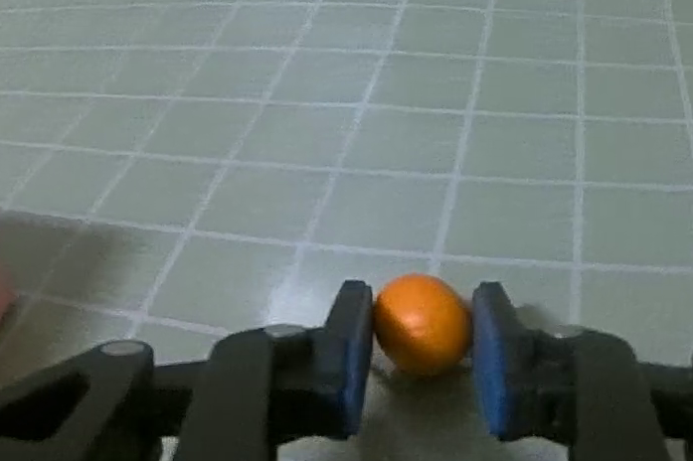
How far should the jaws open to grab the small orange fruit? No need to be exact. Don't use digits.
Eighteen millimetres.

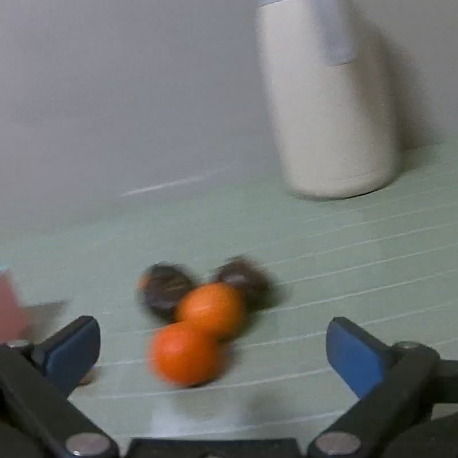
How far should the jaws open to grab the orange fruit at (185, 356)? No need to be exact. Don't use digits.
Forty-three millimetres.

